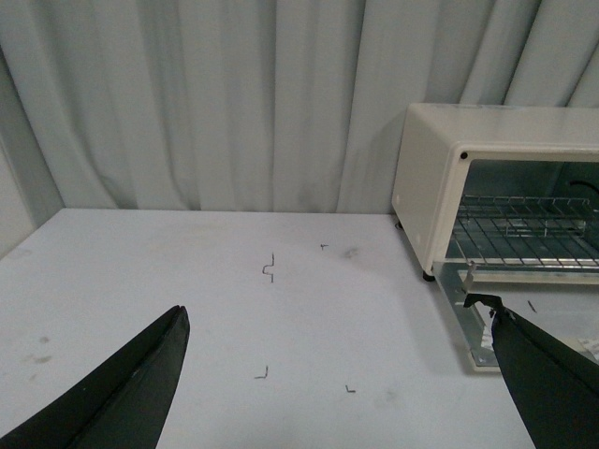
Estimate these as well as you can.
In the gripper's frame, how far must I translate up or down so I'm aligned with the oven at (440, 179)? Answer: 3.7 inches down
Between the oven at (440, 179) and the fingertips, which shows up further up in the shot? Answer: the oven at (440, 179)
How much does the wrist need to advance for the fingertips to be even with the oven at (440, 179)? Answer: about 12.8 inches
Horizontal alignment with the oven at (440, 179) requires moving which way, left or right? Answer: right
